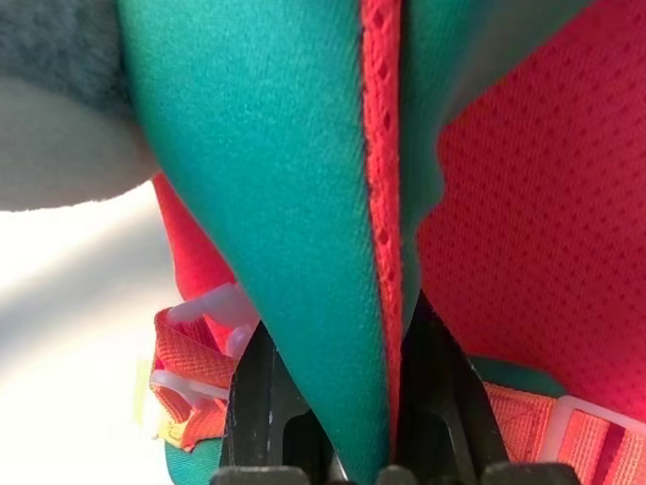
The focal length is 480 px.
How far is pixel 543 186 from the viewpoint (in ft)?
0.382

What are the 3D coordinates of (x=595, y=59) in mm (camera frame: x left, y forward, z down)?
(-58, 105, -39)

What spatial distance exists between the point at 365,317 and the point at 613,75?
82 millimetres

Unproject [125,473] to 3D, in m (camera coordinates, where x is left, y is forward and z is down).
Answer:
(0.094, 0.220, 0.110)

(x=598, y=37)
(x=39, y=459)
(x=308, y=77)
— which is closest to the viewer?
(x=308, y=77)

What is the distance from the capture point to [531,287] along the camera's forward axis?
0.416 ft

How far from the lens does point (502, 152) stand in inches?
4.58

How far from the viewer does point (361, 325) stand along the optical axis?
6.6 centimetres

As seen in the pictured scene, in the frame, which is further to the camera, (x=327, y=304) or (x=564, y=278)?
(x=564, y=278)

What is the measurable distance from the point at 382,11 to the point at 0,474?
0.287m

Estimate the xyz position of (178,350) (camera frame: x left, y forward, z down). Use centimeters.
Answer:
(4.2, 13.5, 3.1)

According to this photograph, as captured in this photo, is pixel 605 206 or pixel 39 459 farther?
pixel 39 459

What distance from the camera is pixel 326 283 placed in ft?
0.213

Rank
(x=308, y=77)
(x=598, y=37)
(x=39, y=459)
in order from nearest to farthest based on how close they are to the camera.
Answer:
(x=308, y=77) → (x=598, y=37) → (x=39, y=459)

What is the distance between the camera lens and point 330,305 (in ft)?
0.218

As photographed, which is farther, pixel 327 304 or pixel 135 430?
pixel 135 430

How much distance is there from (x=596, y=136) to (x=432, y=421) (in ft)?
0.246

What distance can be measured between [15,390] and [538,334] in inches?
11.30

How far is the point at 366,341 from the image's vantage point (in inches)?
2.66

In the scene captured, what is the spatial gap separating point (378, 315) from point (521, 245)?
0.072m

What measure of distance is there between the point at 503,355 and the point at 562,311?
2.2 cm

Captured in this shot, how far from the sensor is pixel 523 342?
5.30 inches

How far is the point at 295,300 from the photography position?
0.223 feet
